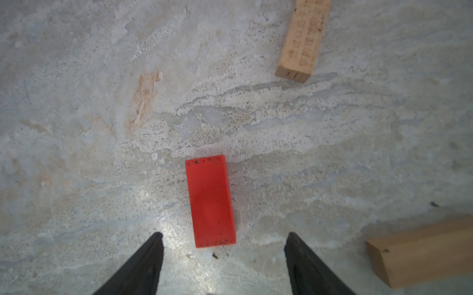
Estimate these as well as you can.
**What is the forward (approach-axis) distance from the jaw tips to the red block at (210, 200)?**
about 29 millimeters

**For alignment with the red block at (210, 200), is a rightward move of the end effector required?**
nope

